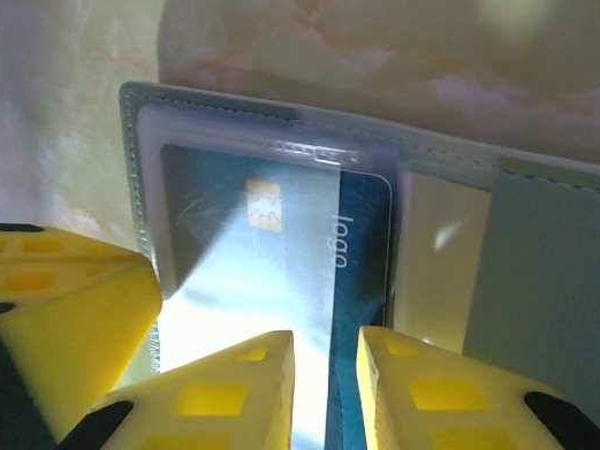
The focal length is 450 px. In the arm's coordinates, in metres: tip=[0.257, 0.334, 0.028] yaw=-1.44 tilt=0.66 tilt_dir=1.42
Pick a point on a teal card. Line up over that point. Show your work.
Teal card: pixel (294, 207)
Going straight down, the gripper lands at: (346, 334)
Gap right in the image: about -0.012 m
Gap up in the image: about 0.027 m
Image right, in the arm's axes = (cos(yaw), sin(yaw)) = (cos(-1.44), sin(-1.44)) = (0.130, -0.991)
Image up, in the arm's axes = (-sin(yaw), cos(yaw)) = (0.991, 0.130)
Move = gap right * image right + gap up * image up = -0.012 * (0.130, -0.991) + 0.027 * (0.991, 0.130) = (0.025, 0.015) m
Target = tip + move = (0.257, 0.334) + (0.025, 0.015) = (0.282, 0.349) m
Distance to move = sqrt(0.025^2 + 0.015^2) = 0.029 m
Lined up already (within 0.02 m)? 0.029 >= 0.02, so no
